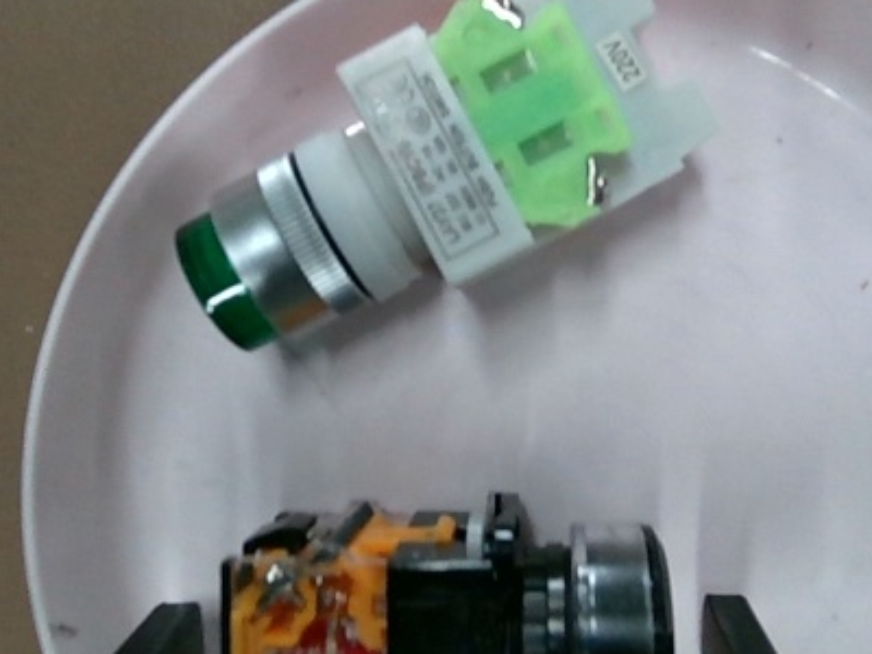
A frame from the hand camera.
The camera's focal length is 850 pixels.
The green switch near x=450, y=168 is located 3.6 inches from the end effector's fingertips.
